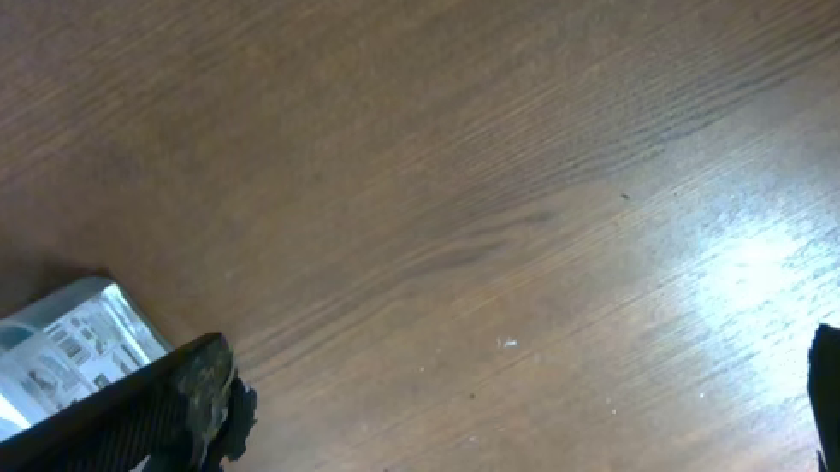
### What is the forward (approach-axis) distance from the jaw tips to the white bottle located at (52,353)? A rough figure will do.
about 12 cm

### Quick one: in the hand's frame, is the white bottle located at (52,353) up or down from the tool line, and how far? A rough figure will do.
11 cm down

